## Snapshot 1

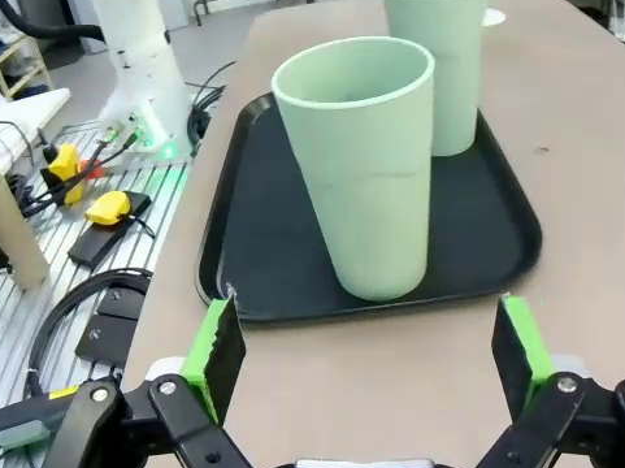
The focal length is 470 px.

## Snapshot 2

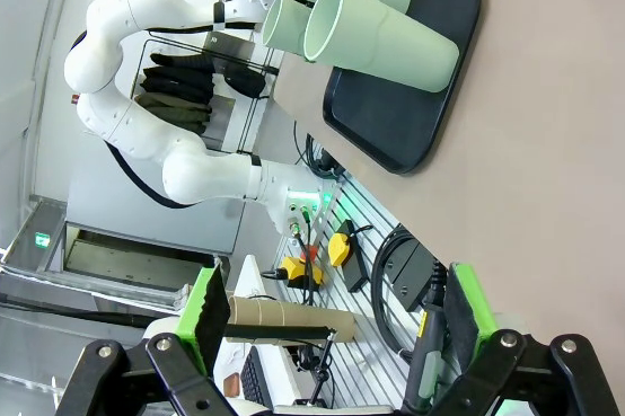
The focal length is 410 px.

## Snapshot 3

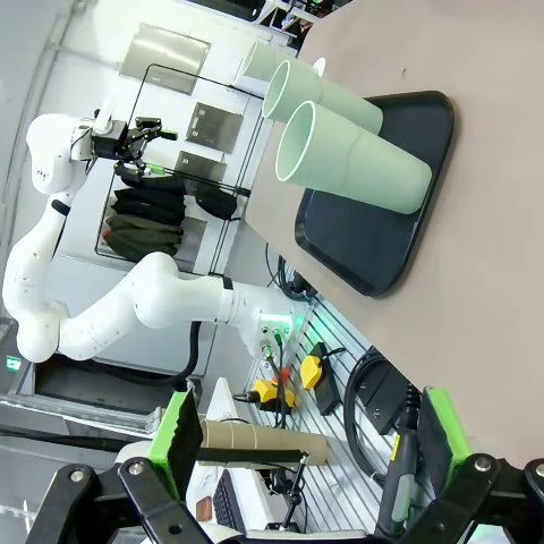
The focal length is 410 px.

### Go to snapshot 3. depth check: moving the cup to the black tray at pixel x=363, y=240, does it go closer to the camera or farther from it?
Farther

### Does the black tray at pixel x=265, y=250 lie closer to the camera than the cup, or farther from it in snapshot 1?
Farther

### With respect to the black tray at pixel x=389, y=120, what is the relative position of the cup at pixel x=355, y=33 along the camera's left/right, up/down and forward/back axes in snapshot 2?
Left 60mm, then up 65mm, then back 176mm

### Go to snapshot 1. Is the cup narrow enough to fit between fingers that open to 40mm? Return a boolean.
False

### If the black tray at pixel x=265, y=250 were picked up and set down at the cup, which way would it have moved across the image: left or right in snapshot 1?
Right

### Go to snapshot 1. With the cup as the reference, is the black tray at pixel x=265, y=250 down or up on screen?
Down

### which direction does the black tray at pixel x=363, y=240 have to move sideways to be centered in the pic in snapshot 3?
Left

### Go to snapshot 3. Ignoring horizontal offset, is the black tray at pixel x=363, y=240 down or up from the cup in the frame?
Down

